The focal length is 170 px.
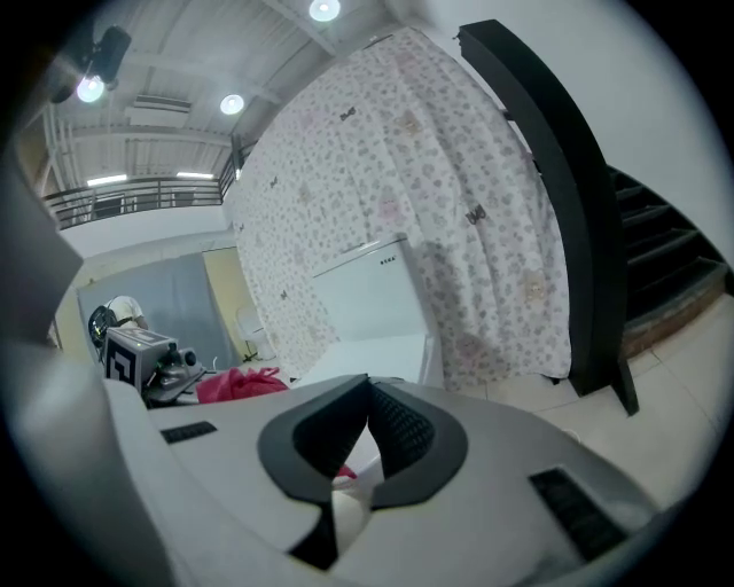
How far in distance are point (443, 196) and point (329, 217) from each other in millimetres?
517

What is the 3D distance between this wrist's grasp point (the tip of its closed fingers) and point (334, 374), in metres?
0.39

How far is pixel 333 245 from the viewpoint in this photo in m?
0.82

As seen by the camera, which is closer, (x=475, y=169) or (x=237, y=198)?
(x=475, y=169)

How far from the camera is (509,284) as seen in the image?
1.784 ft

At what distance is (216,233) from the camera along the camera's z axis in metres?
2.70

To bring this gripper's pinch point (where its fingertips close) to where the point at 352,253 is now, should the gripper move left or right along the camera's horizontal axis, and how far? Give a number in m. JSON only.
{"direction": "left", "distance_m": 0.042}

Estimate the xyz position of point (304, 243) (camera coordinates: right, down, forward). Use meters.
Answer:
(-0.357, -0.258, 0.912)

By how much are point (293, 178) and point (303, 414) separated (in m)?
1.12

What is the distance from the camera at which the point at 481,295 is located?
577 millimetres

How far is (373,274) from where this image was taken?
506 millimetres

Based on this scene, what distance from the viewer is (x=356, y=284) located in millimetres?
542

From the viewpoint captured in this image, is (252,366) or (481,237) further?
(252,366)

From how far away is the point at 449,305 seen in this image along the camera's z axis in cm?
63.5

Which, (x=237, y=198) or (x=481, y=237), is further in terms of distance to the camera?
(x=237, y=198)

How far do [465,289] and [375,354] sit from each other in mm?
410

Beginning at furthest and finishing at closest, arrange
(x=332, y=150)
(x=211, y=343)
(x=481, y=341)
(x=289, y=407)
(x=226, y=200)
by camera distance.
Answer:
1. (x=226, y=200)
2. (x=211, y=343)
3. (x=332, y=150)
4. (x=481, y=341)
5. (x=289, y=407)

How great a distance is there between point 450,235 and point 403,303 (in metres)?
0.32

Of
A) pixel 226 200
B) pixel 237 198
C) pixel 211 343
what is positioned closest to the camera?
pixel 237 198

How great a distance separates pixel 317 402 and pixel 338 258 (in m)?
0.50

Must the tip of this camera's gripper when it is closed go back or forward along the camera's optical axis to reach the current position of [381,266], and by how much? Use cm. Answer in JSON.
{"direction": "forward", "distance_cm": 38.2}

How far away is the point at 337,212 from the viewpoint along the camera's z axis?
2.508 ft

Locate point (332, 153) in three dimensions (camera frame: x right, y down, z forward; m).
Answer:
(-0.177, -0.661, 0.698)

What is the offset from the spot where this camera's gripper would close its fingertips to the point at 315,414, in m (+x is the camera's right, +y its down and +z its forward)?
(-0.016, 0.001, -0.043)

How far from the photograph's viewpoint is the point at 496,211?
502 mm

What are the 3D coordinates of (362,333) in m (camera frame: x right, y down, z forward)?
(-0.020, 0.147, 0.576)

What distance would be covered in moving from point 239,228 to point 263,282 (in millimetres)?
580
